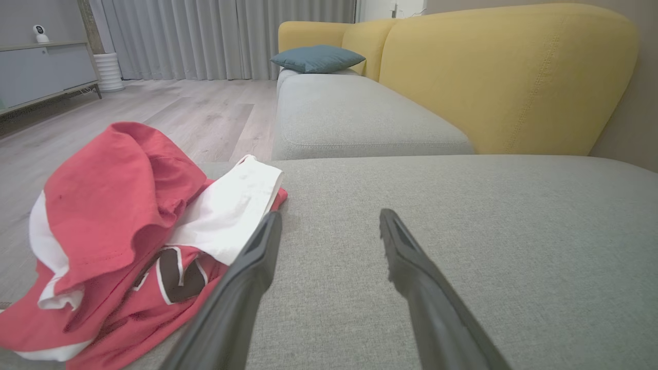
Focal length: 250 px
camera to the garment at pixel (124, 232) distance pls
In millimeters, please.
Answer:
182 millimeters
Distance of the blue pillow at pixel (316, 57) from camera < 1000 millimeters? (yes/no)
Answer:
no
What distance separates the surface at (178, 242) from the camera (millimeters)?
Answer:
207 millimeters
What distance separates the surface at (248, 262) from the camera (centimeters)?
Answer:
7.8 centimeters
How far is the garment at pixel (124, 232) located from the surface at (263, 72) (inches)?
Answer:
147.3 inches
